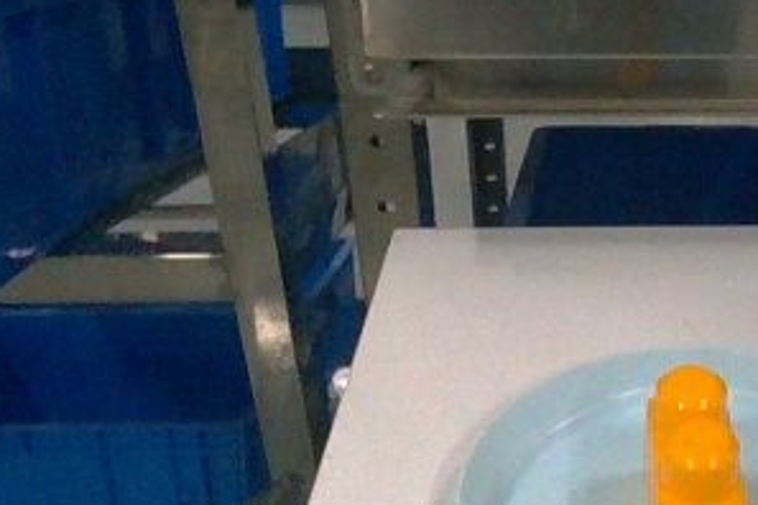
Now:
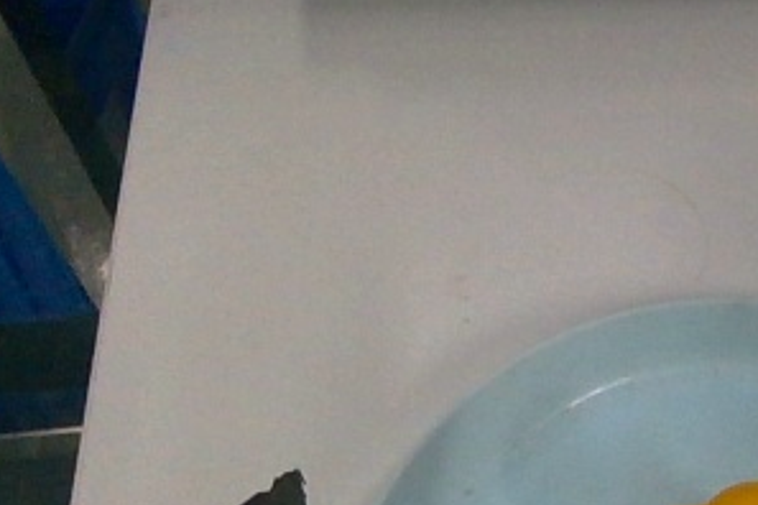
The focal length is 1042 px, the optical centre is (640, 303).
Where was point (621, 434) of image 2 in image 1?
[638, 415]
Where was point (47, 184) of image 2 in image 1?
[274, 415]
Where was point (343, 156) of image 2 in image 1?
[492, 304]
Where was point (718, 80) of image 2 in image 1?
[721, 277]
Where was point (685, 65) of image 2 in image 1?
[701, 270]
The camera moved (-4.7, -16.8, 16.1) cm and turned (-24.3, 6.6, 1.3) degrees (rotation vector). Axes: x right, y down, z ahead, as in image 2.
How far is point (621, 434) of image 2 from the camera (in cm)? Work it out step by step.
In image 1: (638, 415)
Lens distortion: small
Corrected for the turn = (638, 415) rotated by (24.3, -6.6, -1.3) degrees = (510, -39)
Parallax in y = -39 - 434 = -473 px
Pixels from centre = -39 - 303 = -342 px
Depth = (focal length * move down - pixels from centre * move ahead) / parallax = (1042 * (-16.8) - (-342) * 16.1) / (-473) = (-17505.6 - (-5506.2)) / (-473) = -11999.4 / (-473) = 25.4 cm
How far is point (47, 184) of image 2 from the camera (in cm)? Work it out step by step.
In image 1: (274, 415)
Lens distortion: small
Corrected for the turn = (274, 415) rotated by (24.3, -6.6, -1.3) degrees = (108, -34)
Parallax in y = -34 - 184 = -218 px
Pixels from centre = -34 - 303 = -337 px
Depth = (focal length * move down - pixels from centre * move ahead) / parallax = (1042 * (-16.8) - (-337) * 16.1) / (-218) = (-17505.6 - (-5425.7)) / (-218) = -12079.9 / (-218) = 55.4 cm
